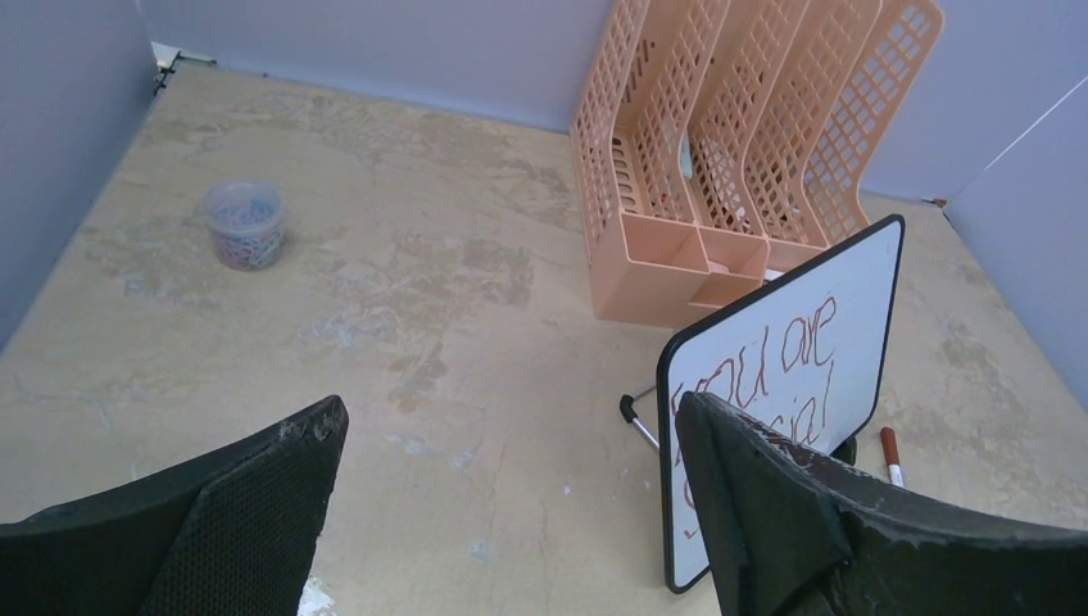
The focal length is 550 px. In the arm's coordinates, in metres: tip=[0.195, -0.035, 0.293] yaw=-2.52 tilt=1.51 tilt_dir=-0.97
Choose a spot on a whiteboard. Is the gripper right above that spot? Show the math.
Whiteboard: pixel (783, 352)
Spot straight below the gripper: (425, 613)
Error right in the image ≈ 0.212 m
Error up in the image ≈ 0.145 m
Image right, in the arm's axes = (cos(yaw), sin(yaw)) = (cos(-2.52), sin(-2.52)) = (-0.813, -0.582)
Image up, in the arm's axes = (-sin(yaw), cos(yaw)) = (0.582, -0.813)
Move = error right × image right + error up × image up = 0.212 × (-0.813, -0.582) + 0.145 × (0.582, -0.813) = (-0.088, -0.241) m
Target = tip + move = (0.195, -0.035) + (-0.088, -0.241) = (0.107, -0.276) m
Length of the move = √((-0.088)² + (-0.241)²) = 0.257 m
Lined up (within 0.02 m)? 0.257 ≥ 0.02, so no
